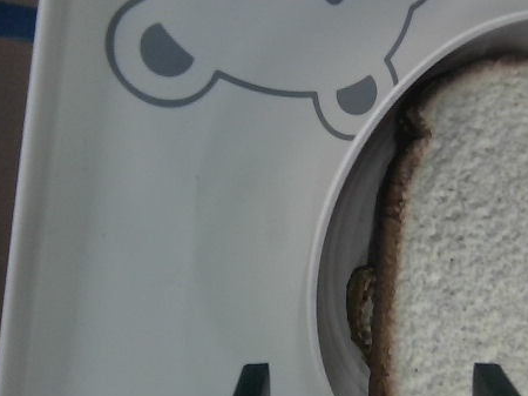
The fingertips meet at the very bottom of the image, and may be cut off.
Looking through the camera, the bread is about 22.0 cm away.
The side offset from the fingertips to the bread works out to 6.6 cm to the right.
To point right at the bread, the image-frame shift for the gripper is up.
